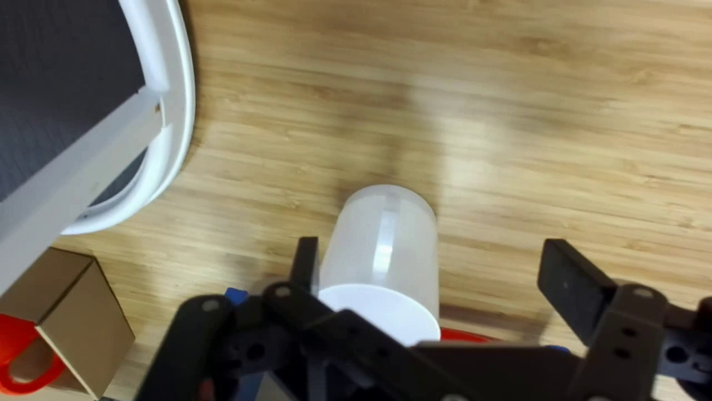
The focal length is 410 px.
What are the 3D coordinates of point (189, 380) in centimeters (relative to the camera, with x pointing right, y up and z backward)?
(-3.3, -3.6, -8.2)

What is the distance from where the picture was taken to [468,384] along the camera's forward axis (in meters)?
0.08

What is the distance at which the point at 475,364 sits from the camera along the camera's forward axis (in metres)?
0.09

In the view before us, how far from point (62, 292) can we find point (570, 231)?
408mm

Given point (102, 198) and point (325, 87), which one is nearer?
point (325, 87)

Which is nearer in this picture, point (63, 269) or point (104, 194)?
point (104, 194)

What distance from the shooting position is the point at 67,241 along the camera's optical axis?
376 millimetres

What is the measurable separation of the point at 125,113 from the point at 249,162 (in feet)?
0.31

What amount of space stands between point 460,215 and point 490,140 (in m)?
0.06

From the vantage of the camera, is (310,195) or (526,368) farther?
(310,195)

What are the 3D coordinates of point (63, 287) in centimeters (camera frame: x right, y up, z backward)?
(-25.5, -7.4, -35.7)

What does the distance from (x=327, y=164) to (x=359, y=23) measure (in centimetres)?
9.2

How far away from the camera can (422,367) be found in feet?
0.25

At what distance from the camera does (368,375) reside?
0.260 feet

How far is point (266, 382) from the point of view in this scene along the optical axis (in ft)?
1.28

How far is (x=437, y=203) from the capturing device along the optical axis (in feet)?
0.89

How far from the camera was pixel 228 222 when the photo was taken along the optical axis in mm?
320
